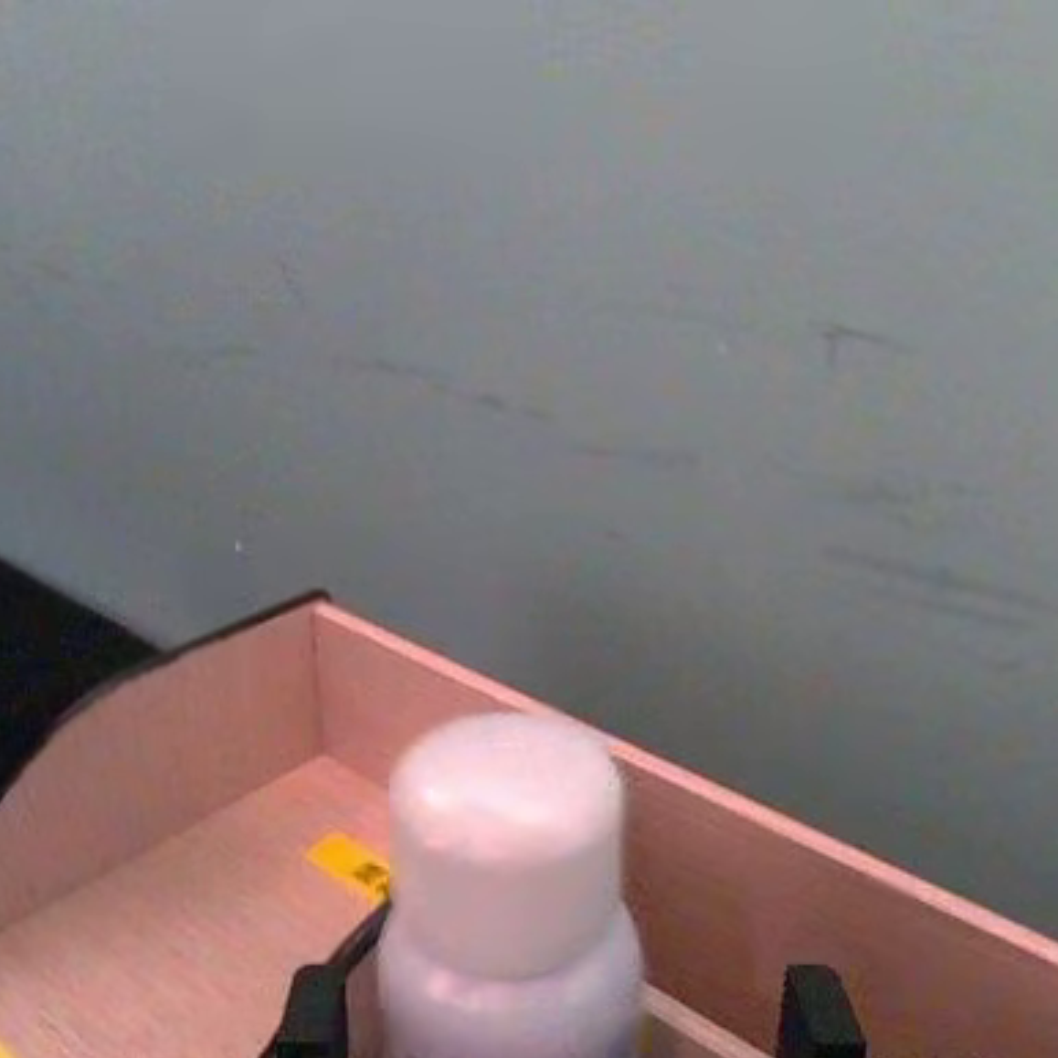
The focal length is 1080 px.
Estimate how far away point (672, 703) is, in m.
0.370
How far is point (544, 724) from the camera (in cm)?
17.2
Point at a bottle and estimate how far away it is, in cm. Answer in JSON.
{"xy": [511, 957], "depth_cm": 15.9}
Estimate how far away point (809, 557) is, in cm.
31.6
